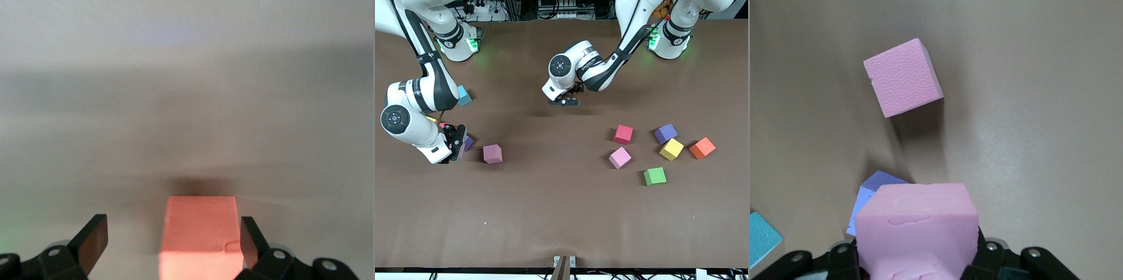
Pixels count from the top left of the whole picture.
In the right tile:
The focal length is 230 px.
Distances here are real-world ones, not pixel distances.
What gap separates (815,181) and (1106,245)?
405mm

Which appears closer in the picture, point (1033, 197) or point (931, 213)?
point (931, 213)

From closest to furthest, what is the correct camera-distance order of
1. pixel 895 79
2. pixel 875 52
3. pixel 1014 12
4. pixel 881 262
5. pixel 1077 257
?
1. pixel 881 262
2. pixel 895 79
3. pixel 1014 12
4. pixel 875 52
5. pixel 1077 257

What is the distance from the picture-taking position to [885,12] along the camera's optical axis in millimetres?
269

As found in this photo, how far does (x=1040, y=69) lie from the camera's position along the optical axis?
264 millimetres

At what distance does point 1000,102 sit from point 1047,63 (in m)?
0.068

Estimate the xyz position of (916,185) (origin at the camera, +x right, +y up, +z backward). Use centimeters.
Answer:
(-1.5, -3.0, -15.4)

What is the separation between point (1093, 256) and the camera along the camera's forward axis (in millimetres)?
296

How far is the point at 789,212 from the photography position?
1.088 ft

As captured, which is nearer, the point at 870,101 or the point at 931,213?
the point at 931,213

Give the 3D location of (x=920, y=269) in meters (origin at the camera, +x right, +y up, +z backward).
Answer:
(-0.008, -0.062, -0.108)

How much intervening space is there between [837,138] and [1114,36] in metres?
0.356

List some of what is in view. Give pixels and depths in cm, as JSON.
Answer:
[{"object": "pink block", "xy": [916, 230], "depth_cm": 10.6}]

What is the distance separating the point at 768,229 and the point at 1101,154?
18.50 inches

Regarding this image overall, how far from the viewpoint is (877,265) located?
109 millimetres

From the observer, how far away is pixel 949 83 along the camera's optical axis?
0.277 m

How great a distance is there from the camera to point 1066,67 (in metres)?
0.261

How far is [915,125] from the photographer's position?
291mm
